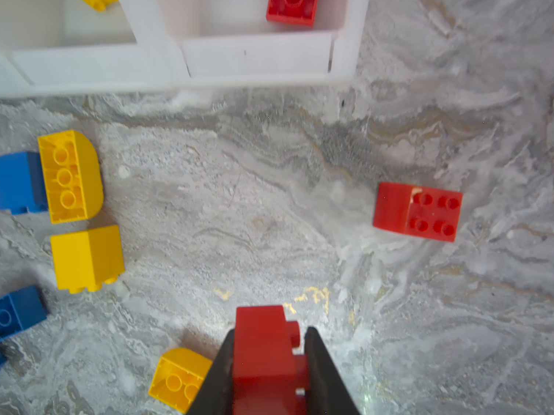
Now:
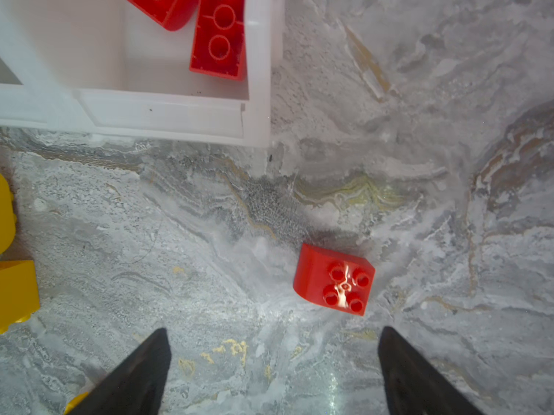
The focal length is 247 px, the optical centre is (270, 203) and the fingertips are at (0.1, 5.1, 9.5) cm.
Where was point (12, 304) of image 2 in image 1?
[106, 262]
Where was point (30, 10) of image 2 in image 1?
out of view
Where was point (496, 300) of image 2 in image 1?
out of view
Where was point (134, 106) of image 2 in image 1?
[229, 51]
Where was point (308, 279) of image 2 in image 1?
[393, 211]
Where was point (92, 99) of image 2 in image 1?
[192, 49]
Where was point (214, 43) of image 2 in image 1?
out of view
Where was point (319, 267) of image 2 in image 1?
[404, 198]
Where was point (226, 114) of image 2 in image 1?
[316, 47]
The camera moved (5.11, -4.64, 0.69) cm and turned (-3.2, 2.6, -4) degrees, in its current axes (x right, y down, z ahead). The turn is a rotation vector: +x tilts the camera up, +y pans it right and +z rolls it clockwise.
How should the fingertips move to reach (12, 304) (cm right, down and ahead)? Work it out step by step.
Same point in image 1: (106, 262)
Lens distortion: small
Corrected for the turn = (106, 262) rotated by (3.2, -2.6, 4) degrees = (88, 237)
Disparity in x = 88 - 12 = 76 px
Pixels from centre = 88 - 270 = -182 px
Depth = (focal length * move right - pixels from centre * move ahead) / disparity = (247 * 5.11 - (-182) * 0.69) / 76 = (1262.17 - (-125.58)) / 76 = 1387.75 / 76 = 18.3 cm
Right of the camera ~ -19.1 cm
Down from the camera ~ 7.0 cm
Offset = (right, down, depth) - fingertips = (-19.1, 7.0, 18.3) - (0.1, 5.1, 9.5) = (-19.2, 1.9, 8.8) cm
Between the fingers? no
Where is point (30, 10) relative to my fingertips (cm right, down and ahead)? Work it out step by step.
Same point in image 1: out of view, so can't triangulate
Depth by eye ~ 10.8 cm
Right of the camera ~ -10.5 cm
Down from the camera ~ -7.9 cm
Offset = (right, down, depth) - fingertips = (-10.5, -7.9, 10.8) - (0.1, 5.1, 9.5) = (-10.6, -13.0, 1.3) cm
Between the fingers? no
